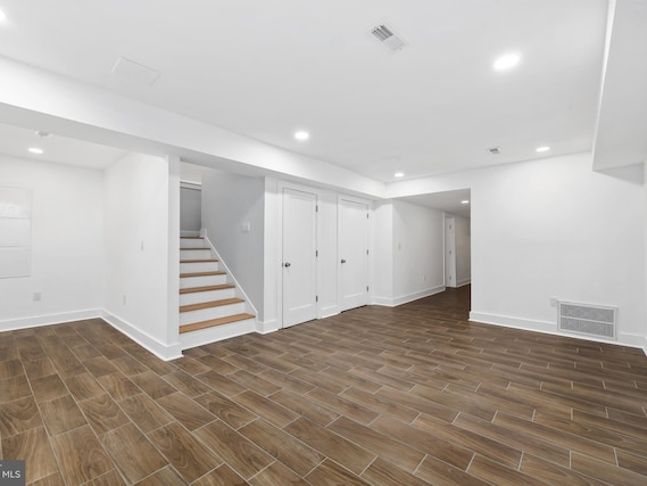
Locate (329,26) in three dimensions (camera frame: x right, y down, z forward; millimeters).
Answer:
(29, -1321, 1857)

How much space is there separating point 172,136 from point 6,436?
8.46 feet

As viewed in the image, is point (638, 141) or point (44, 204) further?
point (44, 204)

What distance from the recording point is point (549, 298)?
445 centimetres

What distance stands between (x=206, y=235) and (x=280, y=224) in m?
1.79

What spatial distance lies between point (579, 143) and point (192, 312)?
5.30m

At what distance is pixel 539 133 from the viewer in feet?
11.8

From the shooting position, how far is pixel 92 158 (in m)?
4.38

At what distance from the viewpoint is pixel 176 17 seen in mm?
1746

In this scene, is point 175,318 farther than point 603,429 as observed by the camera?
Yes

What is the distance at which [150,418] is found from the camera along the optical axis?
210 centimetres

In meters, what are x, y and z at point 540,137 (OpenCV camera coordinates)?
(2.55, -1.25, 3.70)

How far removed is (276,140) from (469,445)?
347 centimetres

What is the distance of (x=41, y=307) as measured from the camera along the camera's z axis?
173 inches

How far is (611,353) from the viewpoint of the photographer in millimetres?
3634

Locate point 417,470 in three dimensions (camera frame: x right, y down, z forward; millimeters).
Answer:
(512, 1247, 1688)

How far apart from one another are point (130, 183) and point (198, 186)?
2769mm

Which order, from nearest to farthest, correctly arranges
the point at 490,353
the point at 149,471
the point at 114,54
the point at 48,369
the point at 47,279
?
the point at 149,471 < the point at 114,54 < the point at 48,369 < the point at 490,353 < the point at 47,279

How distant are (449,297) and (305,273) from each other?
4.13 m

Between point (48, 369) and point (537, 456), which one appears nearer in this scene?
point (537, 456)

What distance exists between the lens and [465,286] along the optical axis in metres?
9.08

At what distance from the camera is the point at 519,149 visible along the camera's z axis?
4.15 metres

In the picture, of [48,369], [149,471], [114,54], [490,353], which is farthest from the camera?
[490,353]
